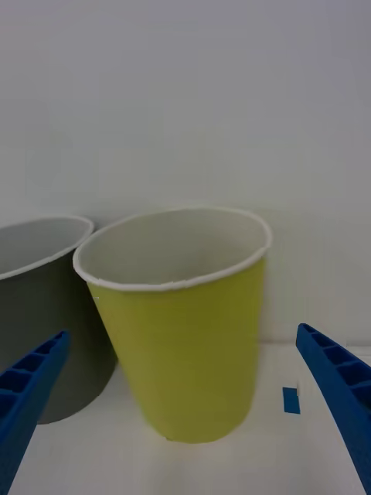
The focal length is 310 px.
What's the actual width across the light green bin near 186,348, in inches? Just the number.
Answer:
6.5
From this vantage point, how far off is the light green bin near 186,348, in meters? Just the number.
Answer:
0.275
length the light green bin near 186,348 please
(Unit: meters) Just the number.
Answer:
0.273
